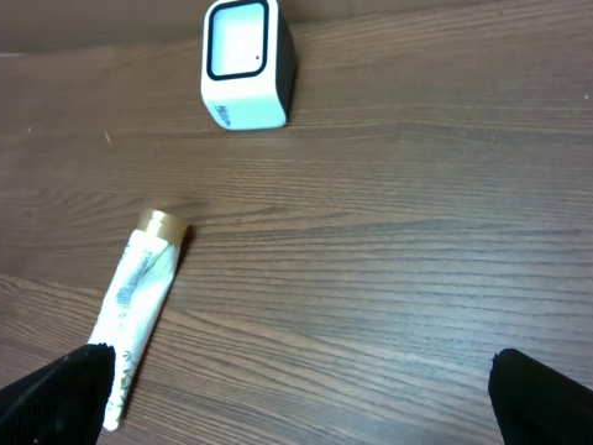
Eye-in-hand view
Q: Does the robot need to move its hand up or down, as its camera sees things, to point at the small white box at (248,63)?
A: The answer is up.
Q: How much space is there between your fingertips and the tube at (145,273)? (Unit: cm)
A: My estimate: 34 cm.
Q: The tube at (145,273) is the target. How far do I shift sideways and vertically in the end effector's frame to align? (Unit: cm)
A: You'd move 16 cm left and 14 cm down.
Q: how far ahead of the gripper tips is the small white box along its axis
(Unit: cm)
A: Something like 37 cm.
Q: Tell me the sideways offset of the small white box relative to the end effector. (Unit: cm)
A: Roughly 6 cm left for the small white box.
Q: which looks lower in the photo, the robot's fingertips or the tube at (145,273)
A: The robot's fingertips are lower in the photo.
